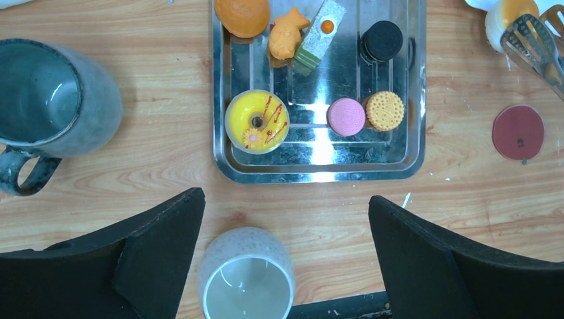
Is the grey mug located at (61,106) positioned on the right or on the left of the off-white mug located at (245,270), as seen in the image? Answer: left
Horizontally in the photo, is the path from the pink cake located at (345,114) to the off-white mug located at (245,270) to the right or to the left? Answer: left
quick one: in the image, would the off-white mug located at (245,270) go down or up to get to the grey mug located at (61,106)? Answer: up
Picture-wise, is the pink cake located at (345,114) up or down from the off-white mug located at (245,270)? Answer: up
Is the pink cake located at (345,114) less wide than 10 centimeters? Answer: yes
